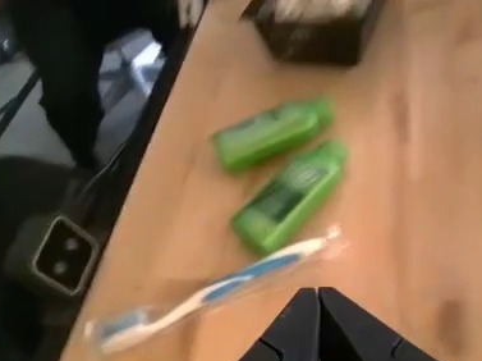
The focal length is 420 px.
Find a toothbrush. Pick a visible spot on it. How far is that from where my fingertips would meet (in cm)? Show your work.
Where the fingertips would meet: pixel (323, 301), depth ≈ 10.9 cm
Toothbrush: pixel (128, 330), depth ≈ 26.9 cm
Forward = object depth − fingertip depth = 26.9 − 10.9 = 16.0 cm
Right of the fingertips ≈ -11.1 cm
Down from the fingertips ≈ 4.7 cm
Distance = √(forward² + right² + down²) = √(16.0² + (-11.1)² + 4.7²) = 20.0 cm
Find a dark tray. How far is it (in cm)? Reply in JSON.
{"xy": [330, 42], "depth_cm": 36.1}
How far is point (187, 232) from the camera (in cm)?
31.1
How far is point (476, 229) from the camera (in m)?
0.27
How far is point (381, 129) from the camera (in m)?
0.33
